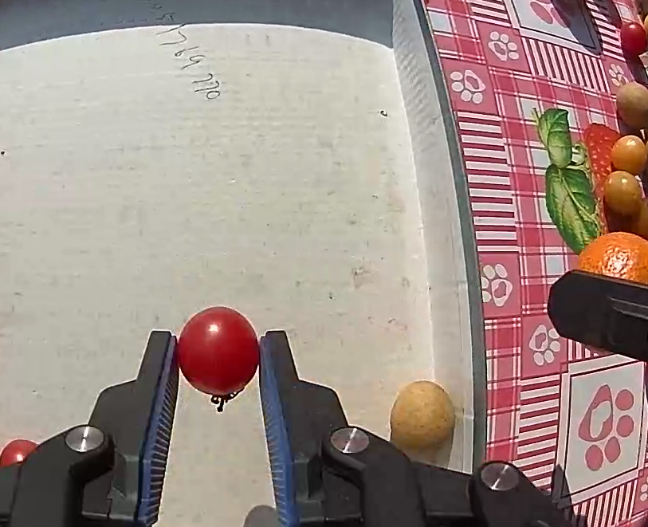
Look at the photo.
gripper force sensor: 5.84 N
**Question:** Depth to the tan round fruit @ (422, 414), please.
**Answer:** about 0.182 m

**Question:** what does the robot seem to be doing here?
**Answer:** picking up or sorting small produce

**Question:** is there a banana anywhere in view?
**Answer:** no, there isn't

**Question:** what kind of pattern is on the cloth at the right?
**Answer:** it has a red, pink and white patchwork of checks, stripes and paw prints.

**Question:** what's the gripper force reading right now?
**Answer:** 5.84 N

